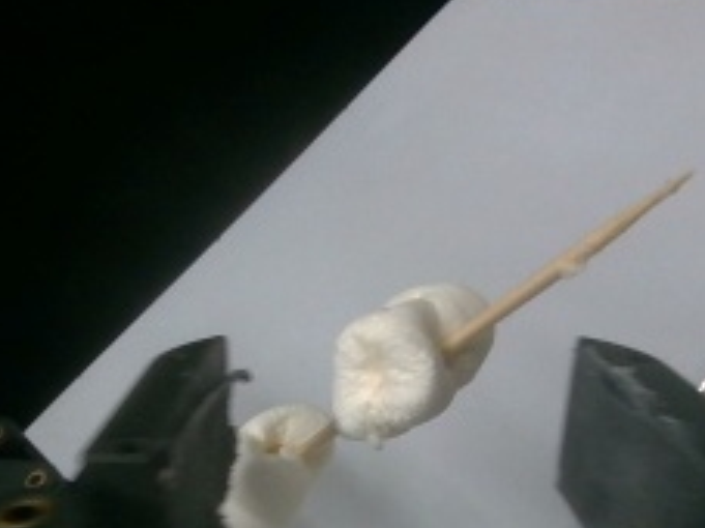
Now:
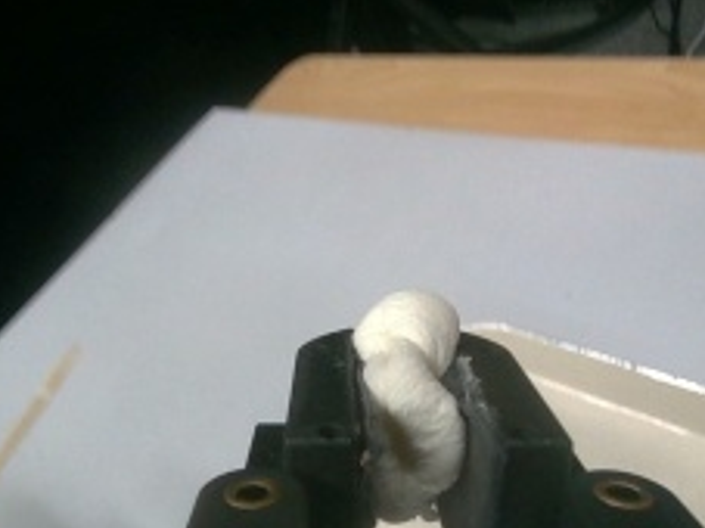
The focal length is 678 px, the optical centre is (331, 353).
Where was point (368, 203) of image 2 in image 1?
[694, 81]
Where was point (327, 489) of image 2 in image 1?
on the gripper
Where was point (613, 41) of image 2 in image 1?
out of view
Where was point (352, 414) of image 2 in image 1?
on the gripper
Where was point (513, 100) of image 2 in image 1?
out of view
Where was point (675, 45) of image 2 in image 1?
out of view
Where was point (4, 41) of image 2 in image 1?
out of view
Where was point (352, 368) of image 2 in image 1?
on the gripper
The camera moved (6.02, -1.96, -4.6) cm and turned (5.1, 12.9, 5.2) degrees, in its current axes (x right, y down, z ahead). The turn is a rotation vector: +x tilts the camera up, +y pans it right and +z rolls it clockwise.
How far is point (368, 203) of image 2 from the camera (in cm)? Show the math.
Same point in image 1: (694, 81)
Lens distortion: small
Without the rotation = (694, 81) rotated by (-5.1, -12.9, -5.2) degrees = (489, 146)
Parallax in x = 489 - 368 = 121 px
Pixels from centre = 489 - 331 = 158 px
Depth = (focal length * move right - pixels from centre * move ahead) / parallax = (678 * 6.02 - 158 * (-4.6)) / 121 = (4081.56 - (-726.8)) / 121 = 4808.36 / 121 = 39.7 cm
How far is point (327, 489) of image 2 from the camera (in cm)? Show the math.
Same point in image 1: it moves with the camera, so can't triangulate
Depth by eye: about 7.7 cm
